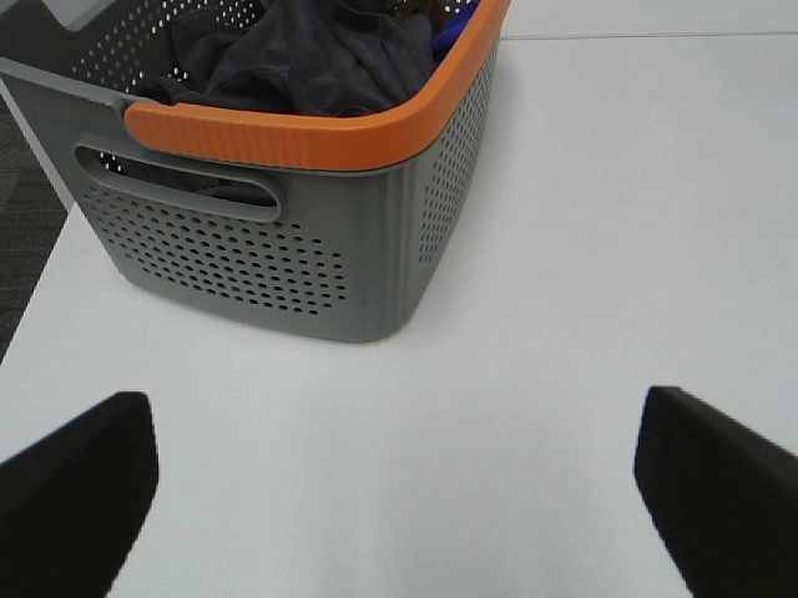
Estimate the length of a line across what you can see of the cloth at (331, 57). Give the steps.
Real span ≈ 20.9 cm
Endpoints: (176, 57), (432, 57)
Apparent span = 432 - 176 = 256 px
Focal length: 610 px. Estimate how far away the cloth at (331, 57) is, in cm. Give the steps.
Distance from the camera = focal length * real span / apparent span = 610 * 20.9 / 256 = 49.8 cm
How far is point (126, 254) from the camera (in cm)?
42.0
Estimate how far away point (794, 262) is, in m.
0.473
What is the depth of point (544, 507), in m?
0.354
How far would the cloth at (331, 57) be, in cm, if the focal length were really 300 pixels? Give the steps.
Distance from the camera = focal length * real span / apparent span = 300 * 20.9 / 256 = 24.5 cm
